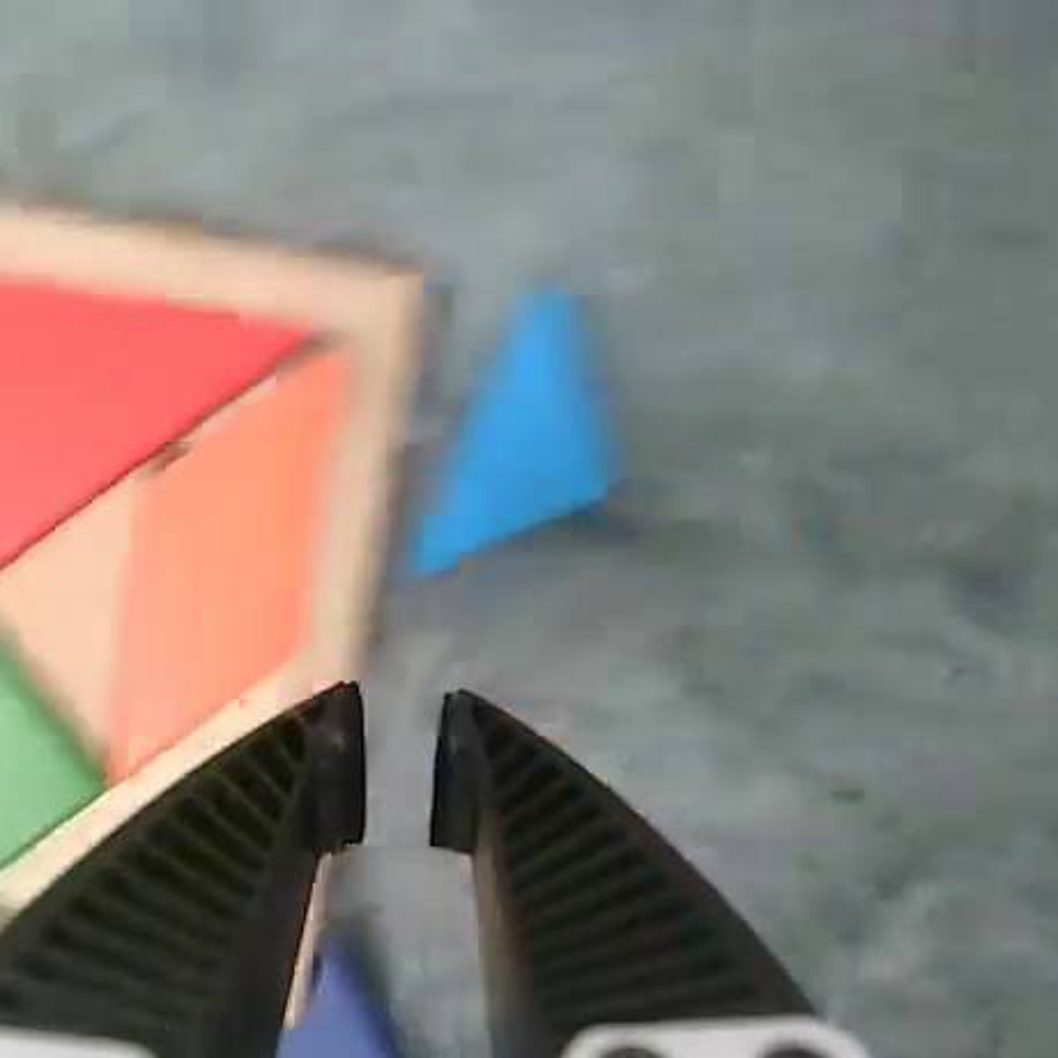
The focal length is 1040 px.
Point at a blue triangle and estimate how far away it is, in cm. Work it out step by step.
Position in the image: (527, 449)
Edges: (465, 420), (608, 487)
Apparent span = √((608 − 465)² + (487 − 420)²) = 158 px
Physical span ≈ 2.4 cm
Distance = focal length × physical span / apparent span = 1040 × 2.4 / 158 = 15.8 cm
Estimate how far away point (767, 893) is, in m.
0.177
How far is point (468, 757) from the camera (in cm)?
11.6
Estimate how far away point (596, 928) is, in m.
0.089
